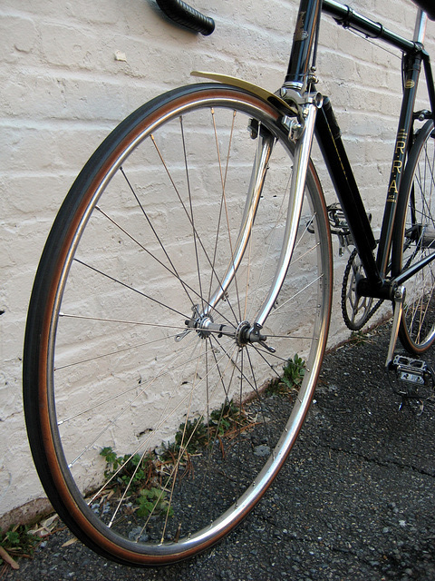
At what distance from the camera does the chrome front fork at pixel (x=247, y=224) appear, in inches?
Around 49.8 inches.

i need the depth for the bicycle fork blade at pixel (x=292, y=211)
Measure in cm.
Around 121.5 centimetres.

